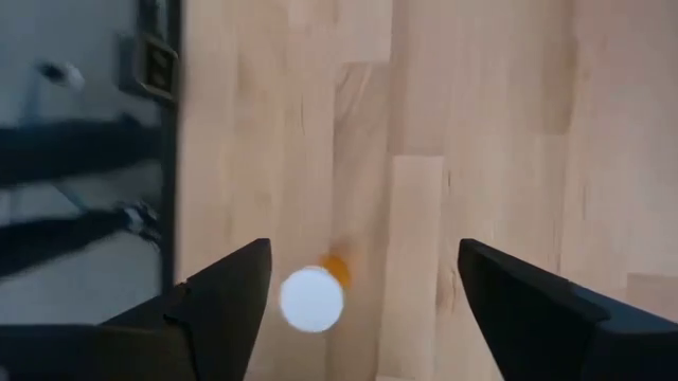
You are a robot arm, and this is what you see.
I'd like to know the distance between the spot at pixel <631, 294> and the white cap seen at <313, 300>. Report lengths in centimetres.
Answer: 24.0
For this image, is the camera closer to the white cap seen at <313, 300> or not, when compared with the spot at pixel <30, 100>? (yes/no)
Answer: yes
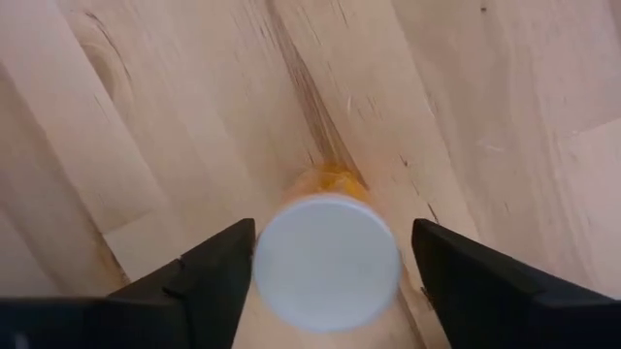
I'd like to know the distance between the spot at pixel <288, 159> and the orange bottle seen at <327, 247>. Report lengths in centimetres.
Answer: 7.3
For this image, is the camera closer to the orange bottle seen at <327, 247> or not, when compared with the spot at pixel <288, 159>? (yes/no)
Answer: yes
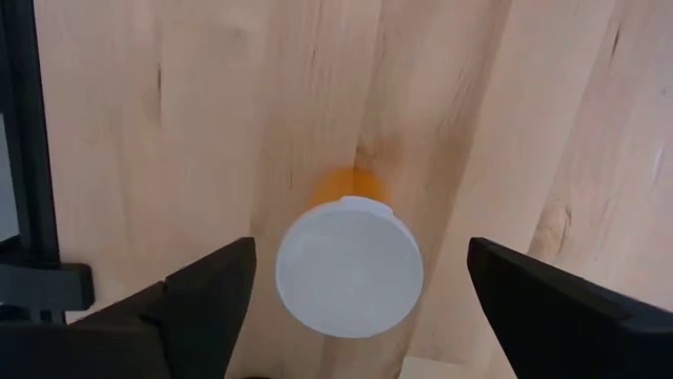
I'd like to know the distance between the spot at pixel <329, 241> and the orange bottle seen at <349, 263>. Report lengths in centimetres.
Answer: 0.9
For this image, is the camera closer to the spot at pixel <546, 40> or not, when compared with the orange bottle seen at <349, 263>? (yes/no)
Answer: no
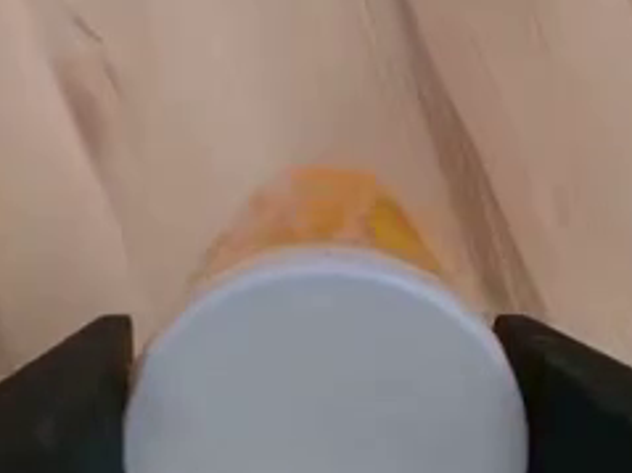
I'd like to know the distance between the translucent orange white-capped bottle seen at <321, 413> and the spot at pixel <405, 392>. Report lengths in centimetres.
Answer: 0.9
